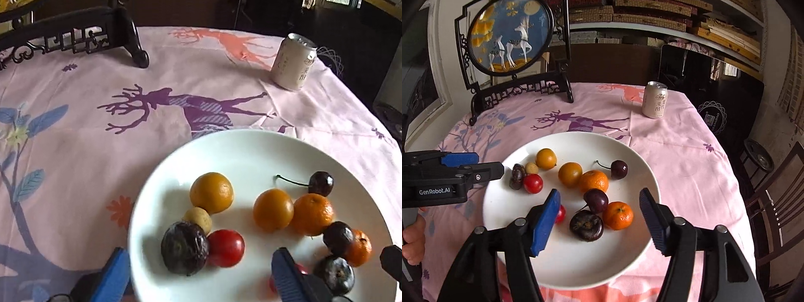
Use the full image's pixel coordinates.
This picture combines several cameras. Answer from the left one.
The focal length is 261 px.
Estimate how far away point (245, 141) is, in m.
0.270
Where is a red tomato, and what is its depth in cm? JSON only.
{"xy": [225, 247], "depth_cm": 18.8}
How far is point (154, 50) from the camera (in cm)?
42.8
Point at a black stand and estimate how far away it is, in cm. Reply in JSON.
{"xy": [30, 37], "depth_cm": 28.9}
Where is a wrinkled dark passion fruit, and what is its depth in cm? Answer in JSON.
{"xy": [184, 247], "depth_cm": 17.8}
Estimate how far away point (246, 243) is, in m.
0.223
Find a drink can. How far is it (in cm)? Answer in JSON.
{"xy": [294, 62], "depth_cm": 37.2}
